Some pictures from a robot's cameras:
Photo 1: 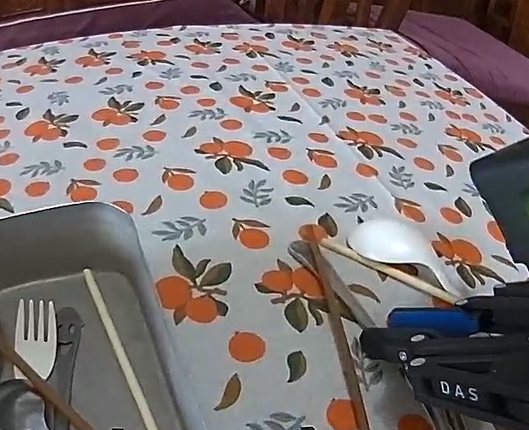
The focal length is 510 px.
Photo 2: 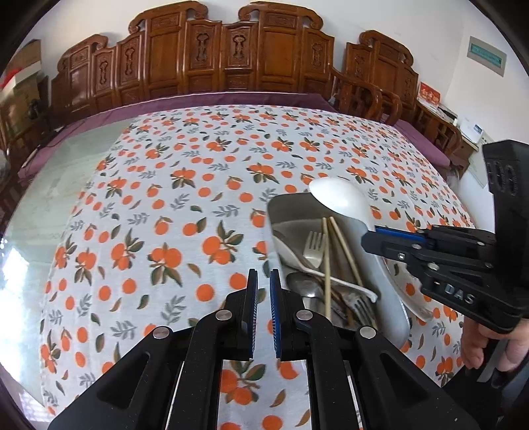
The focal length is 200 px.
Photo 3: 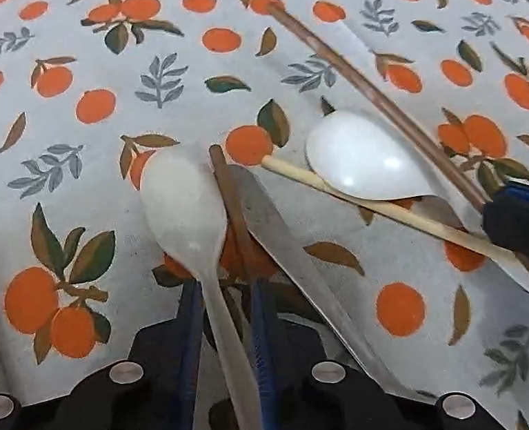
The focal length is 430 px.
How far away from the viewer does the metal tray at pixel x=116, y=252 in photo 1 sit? 298 mm
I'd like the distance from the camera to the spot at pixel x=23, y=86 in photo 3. 195 mm
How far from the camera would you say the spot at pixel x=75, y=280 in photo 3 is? 154 mm
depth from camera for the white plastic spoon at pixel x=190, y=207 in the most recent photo 157 mm
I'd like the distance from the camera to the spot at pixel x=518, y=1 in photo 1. 1335 mm
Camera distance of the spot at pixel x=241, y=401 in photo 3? 134 mm
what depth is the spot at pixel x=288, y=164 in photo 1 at 434 mm
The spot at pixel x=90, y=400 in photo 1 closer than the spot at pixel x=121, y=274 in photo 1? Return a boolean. true
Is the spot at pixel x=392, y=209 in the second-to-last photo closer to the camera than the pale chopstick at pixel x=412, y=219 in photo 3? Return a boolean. false
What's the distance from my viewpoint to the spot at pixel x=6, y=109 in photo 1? 482 mm
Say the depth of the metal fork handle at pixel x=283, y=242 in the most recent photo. 165 mm
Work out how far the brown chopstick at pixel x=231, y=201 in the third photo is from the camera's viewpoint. 170 mm
